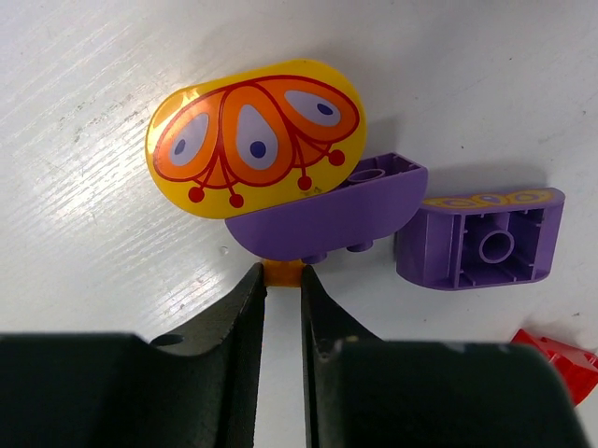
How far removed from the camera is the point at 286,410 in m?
0.181

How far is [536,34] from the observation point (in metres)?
0.127

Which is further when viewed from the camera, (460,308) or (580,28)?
(460,308)

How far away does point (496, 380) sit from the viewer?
3.2cm

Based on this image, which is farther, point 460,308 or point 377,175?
point 460,308

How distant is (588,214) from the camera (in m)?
0.154

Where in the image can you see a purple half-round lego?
[327, 217]

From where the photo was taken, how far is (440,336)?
0.171 metres

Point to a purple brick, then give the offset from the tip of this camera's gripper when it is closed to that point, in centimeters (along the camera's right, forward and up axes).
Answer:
(481, 238), offset (7.2, -1.9, 1.3)

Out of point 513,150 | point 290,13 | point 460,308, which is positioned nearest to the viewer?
point 290,13

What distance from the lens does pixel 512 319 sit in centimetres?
17.1

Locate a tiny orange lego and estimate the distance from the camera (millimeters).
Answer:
(282, 271), 144 millimeters

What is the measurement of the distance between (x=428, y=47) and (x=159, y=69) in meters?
0.093

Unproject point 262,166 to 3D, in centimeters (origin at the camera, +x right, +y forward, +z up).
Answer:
(-1.0, 10.6, 1.7)

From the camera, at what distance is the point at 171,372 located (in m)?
0.046

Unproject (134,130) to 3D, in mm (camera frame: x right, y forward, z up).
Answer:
(-58, 129, 34)

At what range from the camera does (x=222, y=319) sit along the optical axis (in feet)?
0.288

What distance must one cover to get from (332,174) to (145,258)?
0.086 meters

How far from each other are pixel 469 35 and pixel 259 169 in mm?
89

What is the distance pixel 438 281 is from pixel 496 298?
49 mm
